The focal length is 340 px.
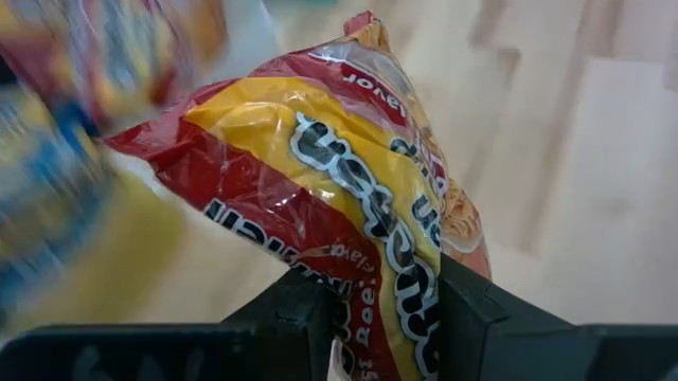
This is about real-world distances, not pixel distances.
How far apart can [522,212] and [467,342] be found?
0.17 m

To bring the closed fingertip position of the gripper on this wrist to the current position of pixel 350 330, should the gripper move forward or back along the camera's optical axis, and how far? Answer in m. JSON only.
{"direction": "back", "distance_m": 0.031}

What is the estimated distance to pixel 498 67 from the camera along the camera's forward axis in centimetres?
25.7

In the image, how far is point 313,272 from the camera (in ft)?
0.25

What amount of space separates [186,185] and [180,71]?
0.23m

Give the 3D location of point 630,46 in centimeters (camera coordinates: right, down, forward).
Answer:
(20.0, -10.2, 23.5)

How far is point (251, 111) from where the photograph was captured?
0.260 ft

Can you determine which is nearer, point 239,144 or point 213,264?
point 239,144

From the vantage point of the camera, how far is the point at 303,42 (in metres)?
0.33

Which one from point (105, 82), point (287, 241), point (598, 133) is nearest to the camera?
point (287, 241)

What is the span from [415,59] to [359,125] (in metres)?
0.23

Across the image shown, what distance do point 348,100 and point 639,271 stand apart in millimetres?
188

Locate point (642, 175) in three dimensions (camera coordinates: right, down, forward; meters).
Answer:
(0.173, -0.011, 0.196)

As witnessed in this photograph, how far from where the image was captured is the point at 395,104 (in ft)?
0.29

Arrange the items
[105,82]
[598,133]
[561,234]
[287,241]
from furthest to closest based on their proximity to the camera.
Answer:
[105,82]
[598,133]
[561,234]
[287,241]

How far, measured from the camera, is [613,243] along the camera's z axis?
0.603 ft

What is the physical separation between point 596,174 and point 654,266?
0.187ft

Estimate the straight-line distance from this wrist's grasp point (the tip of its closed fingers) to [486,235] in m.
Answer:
0.12

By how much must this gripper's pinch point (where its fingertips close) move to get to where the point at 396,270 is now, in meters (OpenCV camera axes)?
(0.002, -0.003, -0.036)

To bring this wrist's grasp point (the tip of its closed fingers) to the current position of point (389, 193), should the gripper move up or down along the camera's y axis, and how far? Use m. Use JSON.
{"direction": "up", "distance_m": 0.019}

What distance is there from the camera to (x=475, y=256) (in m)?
0.11

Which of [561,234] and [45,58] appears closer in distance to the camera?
[561,234]

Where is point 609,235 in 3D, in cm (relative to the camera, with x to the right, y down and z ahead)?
(14.7, 2.3, 18.6)

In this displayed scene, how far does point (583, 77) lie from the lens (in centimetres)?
23.4

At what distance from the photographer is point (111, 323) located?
0.24 meters

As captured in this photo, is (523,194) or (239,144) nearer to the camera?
(239,144)

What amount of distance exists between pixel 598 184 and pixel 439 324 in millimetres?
183
